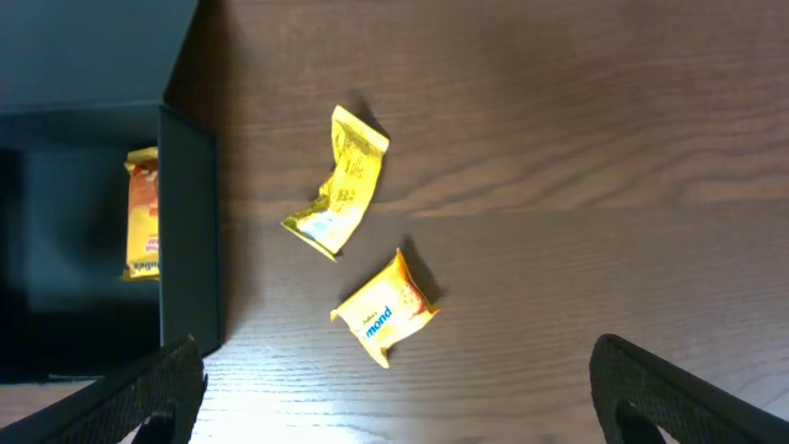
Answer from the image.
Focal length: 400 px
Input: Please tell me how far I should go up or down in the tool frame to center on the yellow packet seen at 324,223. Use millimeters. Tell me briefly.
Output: It's 57mm down in the gripper's frame.
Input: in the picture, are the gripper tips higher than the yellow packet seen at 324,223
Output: No.
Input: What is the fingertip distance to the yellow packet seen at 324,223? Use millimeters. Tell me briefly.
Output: The yellow packet seen at 324,223 is 216mm away.
